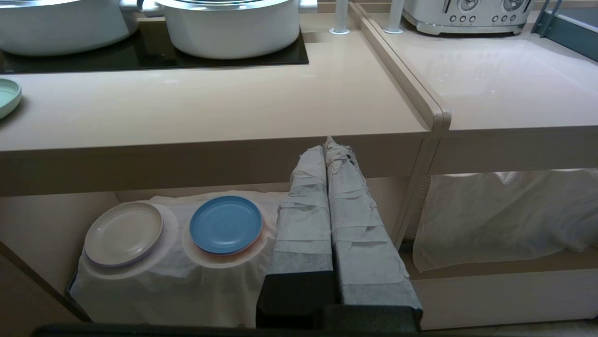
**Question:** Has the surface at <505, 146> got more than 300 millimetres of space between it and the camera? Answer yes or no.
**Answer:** Yes

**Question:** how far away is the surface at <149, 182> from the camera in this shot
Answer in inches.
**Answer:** Maybe 19.2 inches.

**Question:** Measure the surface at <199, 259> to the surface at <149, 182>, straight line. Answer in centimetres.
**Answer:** Approximately 34.2 centimetres.

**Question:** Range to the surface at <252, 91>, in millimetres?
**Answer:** The depth is 560 millimetres.

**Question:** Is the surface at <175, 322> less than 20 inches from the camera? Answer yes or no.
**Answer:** No

